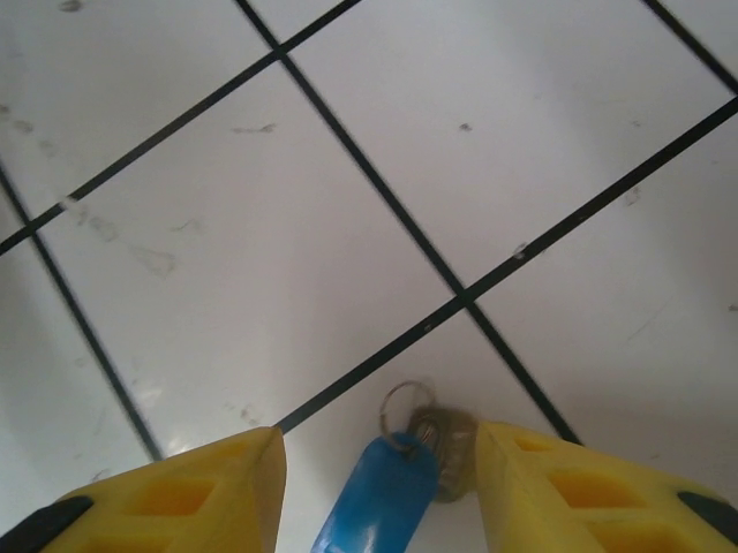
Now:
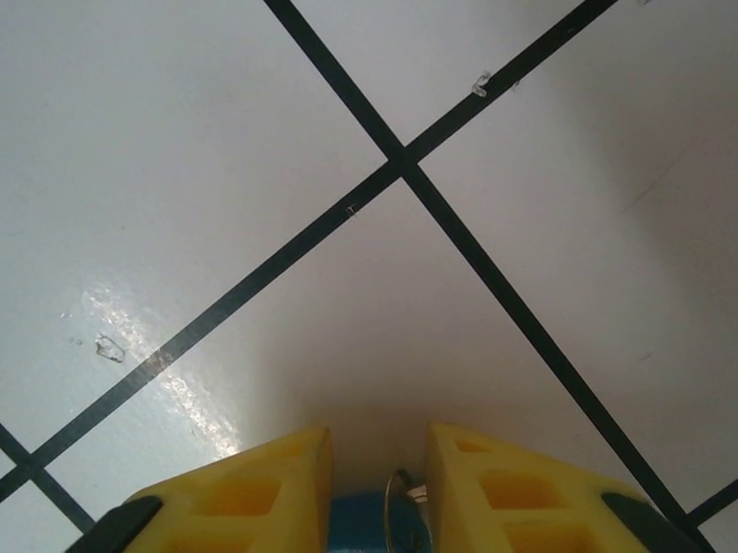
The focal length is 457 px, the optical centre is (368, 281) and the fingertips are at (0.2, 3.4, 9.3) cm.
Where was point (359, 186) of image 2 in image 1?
[435, 312]
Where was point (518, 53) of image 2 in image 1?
[545, 231]
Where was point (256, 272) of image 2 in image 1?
[351, 373]
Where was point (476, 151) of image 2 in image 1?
[515, 294]
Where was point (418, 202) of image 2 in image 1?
[475, 325]
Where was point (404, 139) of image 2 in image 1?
[465, 284]
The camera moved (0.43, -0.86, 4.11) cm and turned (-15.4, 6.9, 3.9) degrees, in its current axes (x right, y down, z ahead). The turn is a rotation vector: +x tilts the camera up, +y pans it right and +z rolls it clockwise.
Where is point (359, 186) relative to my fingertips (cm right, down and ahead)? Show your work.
In image 1: (435, 312)
Lens distortion: small
Without the rotation = (435, 312) rotated by (15.4, -6.9, -3.9) degrees = (378, 185)
Parallax in x = 378 - 359 = 19 px
Pixels from centre = 378 - 368 = 10 px
Depth = (focal length · move right - pixels from centre · move ahead) / parallax = (457 · 0.43 - 10 · 4.11) / 19 = (196.51 - 41.1) / 19 = 155.41 / 19 = 8.2 cm
Right of the camera = (x - centre x) · depth / focal length = (359 - 368) · 8.2 / 457 = -0.2 cm
Down from the camera = (y - centre y) · depth / focal length = (186 - 281) · 8.2 / 457 = -1.7 cm
Offset = (right, down, depth) - fingertips = (-0.2, -1.7, 8.2) - (0.2, 3.4, 9.3) = (-0.4, -5.1, -1.1) cm
Between the fingers? no
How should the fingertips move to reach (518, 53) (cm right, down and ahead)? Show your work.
In image 1: (545, 231)
Lens distortion: small
Without the rotation = (545, 231) rotated by (15.4, -6.9, -3.9) degrees = (486, 93)
Parallax in y = 93 - 53 = 40 px
Pixels from centre = 93 - 281 = -188 px
Depth = (focal length · move down - pixels from centre · move ahead) / parallax = (457 · (-0.86) - (-188) · 4.11) / 40 = (-393.02 - (-772.68)) / 40 = 379.66 / 40 = 9.5 cm
Right of the camera = (x - centre x) · depth / focal length = (518 - 368) · 9.5 / 457 = 3.1 cm
Down from the camera = (y - centre y) · depth / focal length = (53 - 281) · 9.5 / 457 = -4.7 cm
Offset = (right, down, depth) - fingertips = (3.1, -4.7, 9.5) - (0.2, 3.4, 9.3) = (2.9, -8.1, 0.2) cm
Between the fingers? no
